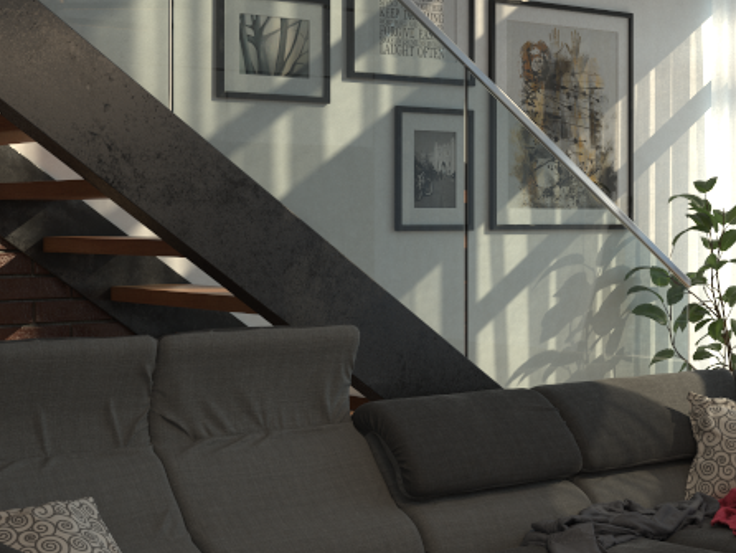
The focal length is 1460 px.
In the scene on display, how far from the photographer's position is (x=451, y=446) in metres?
4.07

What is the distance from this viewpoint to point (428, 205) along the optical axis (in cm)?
448

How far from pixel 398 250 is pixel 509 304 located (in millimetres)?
484

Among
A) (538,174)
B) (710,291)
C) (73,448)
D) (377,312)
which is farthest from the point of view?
(710,291)

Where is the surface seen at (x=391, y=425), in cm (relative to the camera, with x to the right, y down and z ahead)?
(7, 41, 403)

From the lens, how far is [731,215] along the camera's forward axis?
6499mm

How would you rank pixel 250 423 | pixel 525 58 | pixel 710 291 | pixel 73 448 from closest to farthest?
pixel 73 448 → pixel 250 423 → pixel 525 58 → pixel 710 291

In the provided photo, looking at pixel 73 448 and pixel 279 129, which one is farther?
pixel 279 129

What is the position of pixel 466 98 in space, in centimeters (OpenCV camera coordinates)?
(31, -56, 457)

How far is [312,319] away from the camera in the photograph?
4183mm

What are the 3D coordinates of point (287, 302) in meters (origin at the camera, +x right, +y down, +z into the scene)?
(-0.23, 0.07, 4.13)

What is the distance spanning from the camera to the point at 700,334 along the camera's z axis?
23.1ft

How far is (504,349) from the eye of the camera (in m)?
4.69

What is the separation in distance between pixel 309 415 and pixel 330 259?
18.2 inches

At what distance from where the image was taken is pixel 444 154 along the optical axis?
4.52 metres

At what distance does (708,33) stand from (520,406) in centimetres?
331

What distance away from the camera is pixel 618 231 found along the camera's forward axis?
16.4 feet

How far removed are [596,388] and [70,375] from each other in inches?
69.1

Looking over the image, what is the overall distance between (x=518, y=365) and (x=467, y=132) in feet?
2.54

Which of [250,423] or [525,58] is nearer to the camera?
[250,423]

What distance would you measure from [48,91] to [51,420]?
819 mm

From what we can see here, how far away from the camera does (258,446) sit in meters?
3.89

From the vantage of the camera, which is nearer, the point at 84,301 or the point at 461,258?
the point at 461,258
